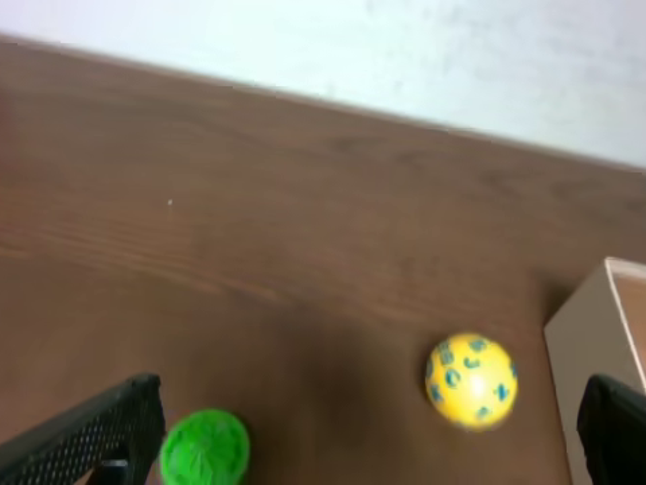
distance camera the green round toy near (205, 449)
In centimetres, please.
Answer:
26.5
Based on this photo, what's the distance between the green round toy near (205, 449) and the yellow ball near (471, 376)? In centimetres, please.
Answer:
17.6
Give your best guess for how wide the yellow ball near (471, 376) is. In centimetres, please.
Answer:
6.3
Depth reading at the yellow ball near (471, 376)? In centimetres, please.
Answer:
29.4
